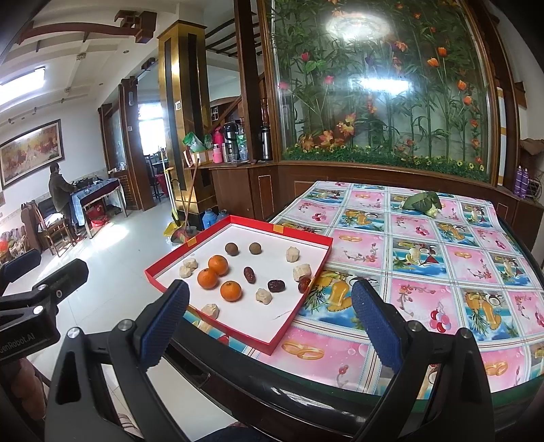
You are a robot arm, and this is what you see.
How much farther from the camera is the surface at (186, 177) than the surface at (413, 279)?
(A) 3473 mm
(B) 1807 mm
(C) 6676 mm
(D) 940 mm
(B)
Pick the farther one: the surface at (312, 191) or the surface at (230, 85).
(A) the surface at (230, 85)
(B) the surface at (312, 191)
(A)
Find the distance between the surface at (361, 85) and the camera.
(A) 4887 mm
(B) 1128 mm
(C) 542 mm
(D) 2348 mm
(B)
Is the surface at (234, 181) located more distant from the camera compared to the surface at (282, 267)?
(A) Yes
(B) No
(A)
